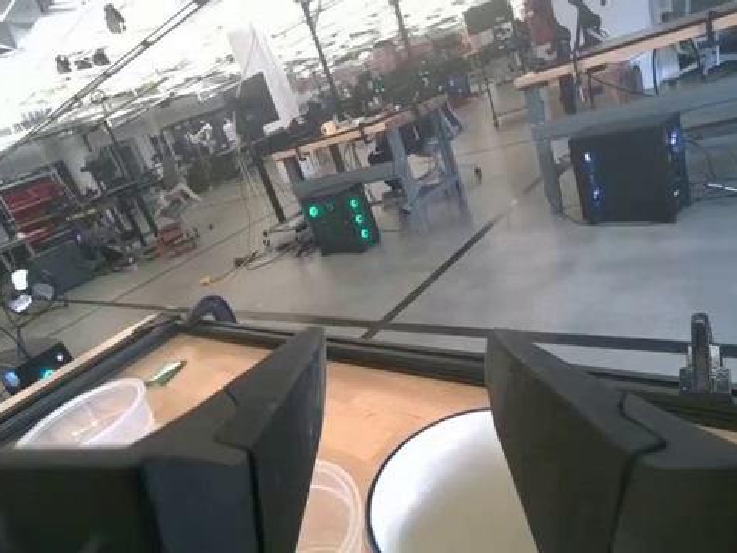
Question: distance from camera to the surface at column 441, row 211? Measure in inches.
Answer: Approx. 137.0 inches

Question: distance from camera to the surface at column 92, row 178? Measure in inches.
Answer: Approx. 157.7 inches

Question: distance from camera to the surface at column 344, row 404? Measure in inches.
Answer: Approx. 17.4 inches

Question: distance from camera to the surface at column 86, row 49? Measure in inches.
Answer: Approx. 145.0 inches

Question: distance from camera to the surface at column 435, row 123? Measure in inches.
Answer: Approx. 123.6 inches

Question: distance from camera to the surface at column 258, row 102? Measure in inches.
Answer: Approx. 139.5 inches

